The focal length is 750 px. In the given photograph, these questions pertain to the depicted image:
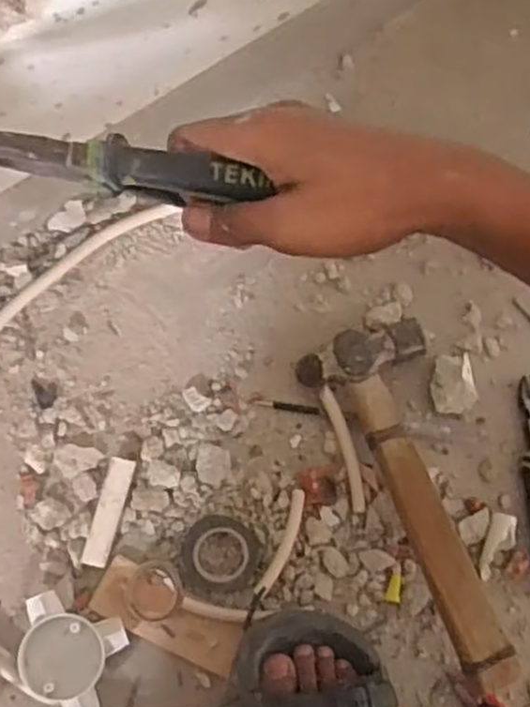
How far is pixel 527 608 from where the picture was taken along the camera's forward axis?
632 mm

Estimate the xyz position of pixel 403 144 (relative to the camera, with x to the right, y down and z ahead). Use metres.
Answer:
(0.061, -0.089, 0.346)

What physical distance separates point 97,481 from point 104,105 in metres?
0.280

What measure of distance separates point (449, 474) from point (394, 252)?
7.91 inches

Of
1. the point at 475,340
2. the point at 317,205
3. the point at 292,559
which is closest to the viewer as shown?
the point at 317,205

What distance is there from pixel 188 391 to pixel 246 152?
0.947 ft

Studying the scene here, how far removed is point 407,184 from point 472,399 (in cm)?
36.3

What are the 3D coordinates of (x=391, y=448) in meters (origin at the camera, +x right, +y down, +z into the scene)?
(0.101, 0.080, 0.601)

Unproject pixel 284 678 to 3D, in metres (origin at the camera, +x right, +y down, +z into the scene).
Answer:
(0.015, 0.251, 0.547)

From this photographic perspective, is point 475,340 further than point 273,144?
Yes

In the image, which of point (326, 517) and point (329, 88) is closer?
point (326, 517)

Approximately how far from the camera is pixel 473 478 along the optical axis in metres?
0.647

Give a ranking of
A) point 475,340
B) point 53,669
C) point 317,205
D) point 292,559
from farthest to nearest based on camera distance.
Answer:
point 475,340 > point 292,559 > point 53,669 > point 317,205

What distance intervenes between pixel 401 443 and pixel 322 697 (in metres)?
0.208

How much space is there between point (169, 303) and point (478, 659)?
1.236 feet

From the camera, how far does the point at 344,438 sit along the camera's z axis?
2.050ft

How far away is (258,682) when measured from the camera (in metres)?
0.544

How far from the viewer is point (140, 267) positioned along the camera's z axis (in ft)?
2.103

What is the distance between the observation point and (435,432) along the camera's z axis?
2.130 feet

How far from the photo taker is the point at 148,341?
629 mm

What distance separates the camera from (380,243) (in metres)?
0.347

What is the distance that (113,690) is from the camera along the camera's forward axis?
567mm

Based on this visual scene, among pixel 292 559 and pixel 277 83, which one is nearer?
pixel 292 559
